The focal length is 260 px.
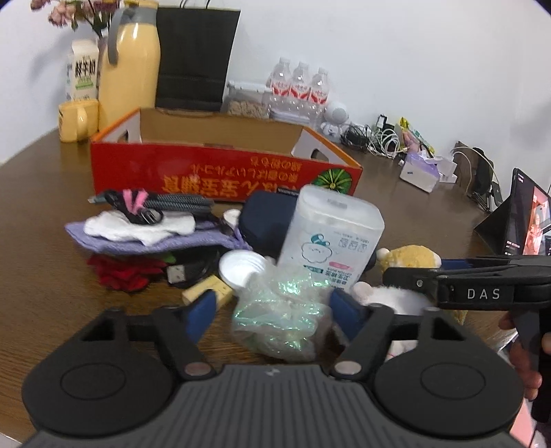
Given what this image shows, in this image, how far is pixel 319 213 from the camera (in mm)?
163

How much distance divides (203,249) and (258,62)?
68.6cm

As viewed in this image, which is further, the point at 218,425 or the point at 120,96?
the point at 120,96

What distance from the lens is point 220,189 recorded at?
28.1cm

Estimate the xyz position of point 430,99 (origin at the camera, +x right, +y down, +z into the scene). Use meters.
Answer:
(0.646, -0.537, 0.809)

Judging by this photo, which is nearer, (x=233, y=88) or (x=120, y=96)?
(x=120, y=96)

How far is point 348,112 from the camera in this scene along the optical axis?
2.638ft

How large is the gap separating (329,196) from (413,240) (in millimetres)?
227

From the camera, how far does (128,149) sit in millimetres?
224

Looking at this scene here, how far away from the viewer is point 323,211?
0.17 m

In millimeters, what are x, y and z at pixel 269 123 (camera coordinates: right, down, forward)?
(-8, -204, 463)

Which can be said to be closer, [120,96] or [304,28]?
[120,96]

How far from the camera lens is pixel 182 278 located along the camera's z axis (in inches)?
7.06

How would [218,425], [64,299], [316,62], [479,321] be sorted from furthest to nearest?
[316,62]
[479,321]
[64,299]
[218,425]

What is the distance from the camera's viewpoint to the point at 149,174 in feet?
0.81

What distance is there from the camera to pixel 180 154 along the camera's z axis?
244 mm

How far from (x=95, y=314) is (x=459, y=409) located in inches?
7.85

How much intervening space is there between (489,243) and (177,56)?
0.85m

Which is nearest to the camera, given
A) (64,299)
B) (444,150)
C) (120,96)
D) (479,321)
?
(64,299)

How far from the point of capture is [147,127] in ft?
1.34

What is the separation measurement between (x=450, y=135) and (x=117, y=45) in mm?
1280

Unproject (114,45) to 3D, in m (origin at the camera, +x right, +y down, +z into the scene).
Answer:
(-0.304, -0.353, 0.323)

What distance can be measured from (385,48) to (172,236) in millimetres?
933
